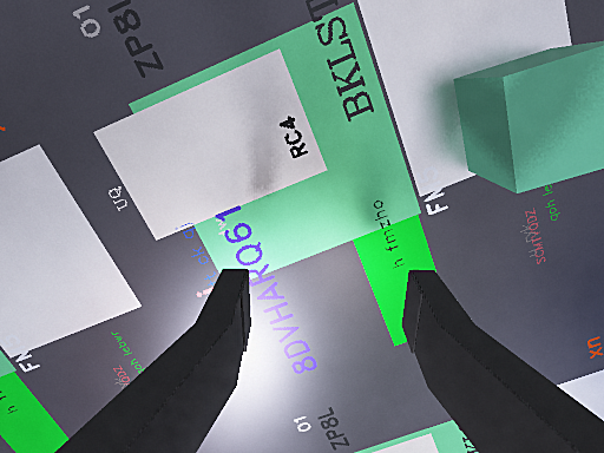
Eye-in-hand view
1. What direction, left or right, puts the gripper in line with the block? Answer in a sentence.
From the hand's current position, the block is to the right.
2. Which way and how far, horizontally and vertically, to line the fingers up with point [363, 81]? Answer in a sentence.
The in-plane displacement between the gripper axis and point [363, 81] amounts to 0.6 in to the right and 2.7 in up.
3. The gripper tips — how far from point [100, 32]? Answer in a sentence.
The gap between the jaw tips and point [100, 32] is about 5.2 in.
4. how far ahead along the gripper direction is the block
Answer in a sentence.
In the pointing direction, the distance still to close between the jaws and the block is 0.5 in.
